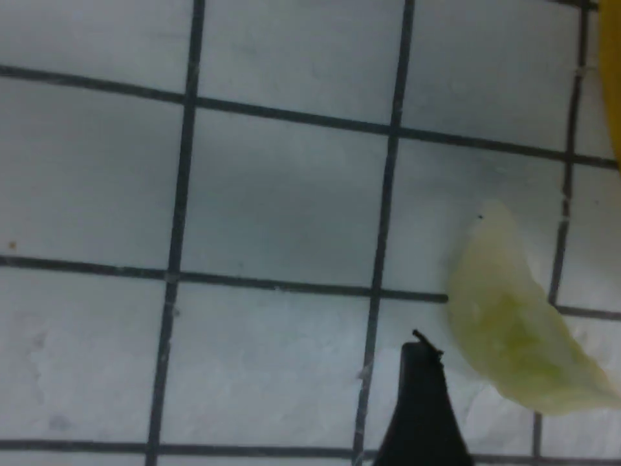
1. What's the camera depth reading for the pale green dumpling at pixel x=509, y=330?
approximately 147 mm
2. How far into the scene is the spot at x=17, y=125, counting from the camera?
approximately 126 mm
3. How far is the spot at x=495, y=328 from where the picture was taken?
approximately 147 mm
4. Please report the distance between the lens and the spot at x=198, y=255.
approximately 134 mm
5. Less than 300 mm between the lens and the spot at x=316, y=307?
yes
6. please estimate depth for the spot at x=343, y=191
approximately 141 mm
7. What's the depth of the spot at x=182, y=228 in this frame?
approximately 133 mm
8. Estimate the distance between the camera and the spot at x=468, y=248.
approximately 148 mm
